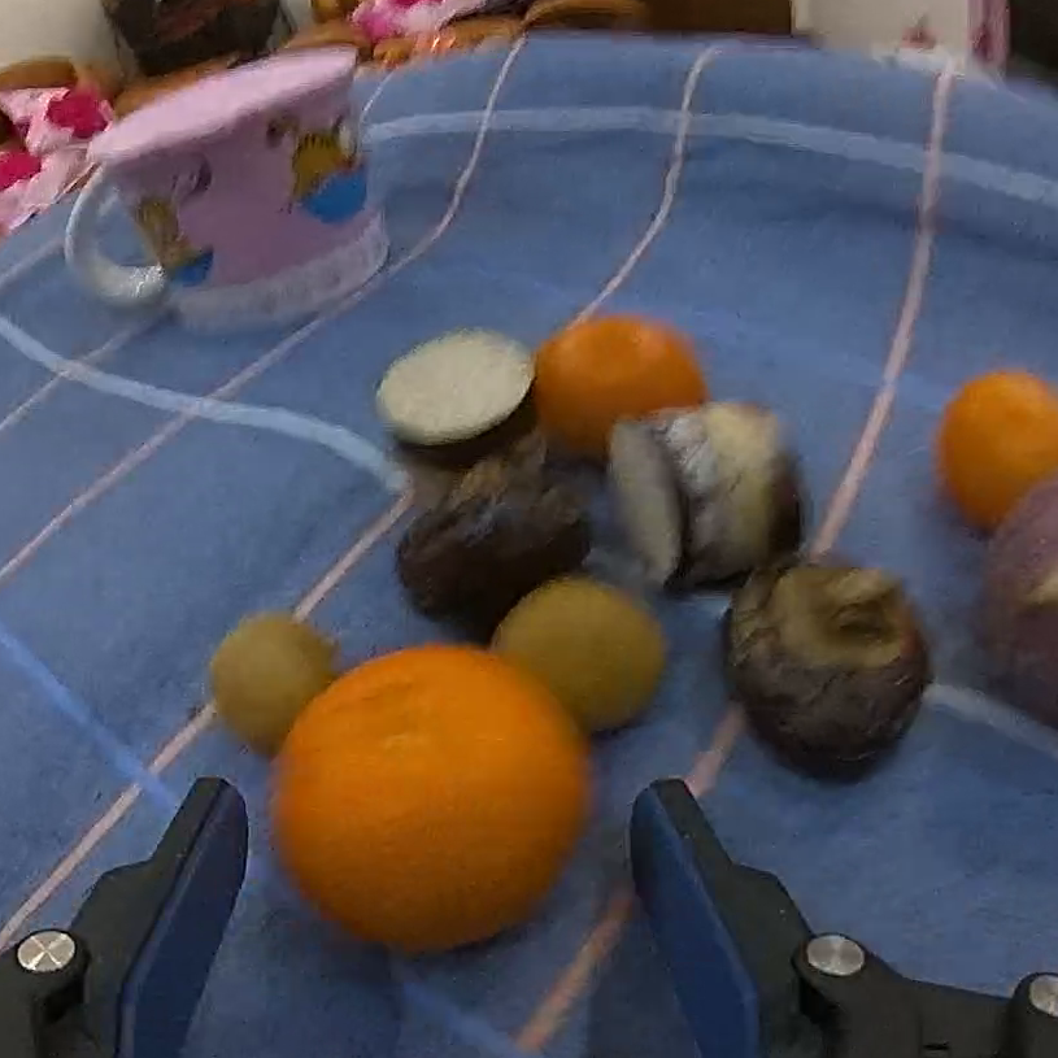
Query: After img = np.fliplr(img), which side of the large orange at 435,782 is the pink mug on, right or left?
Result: right
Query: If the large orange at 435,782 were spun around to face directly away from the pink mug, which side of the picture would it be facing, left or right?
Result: right
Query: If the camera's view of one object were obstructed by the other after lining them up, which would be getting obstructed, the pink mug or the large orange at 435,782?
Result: the pink mug
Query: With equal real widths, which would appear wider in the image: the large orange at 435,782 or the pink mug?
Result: the large orange
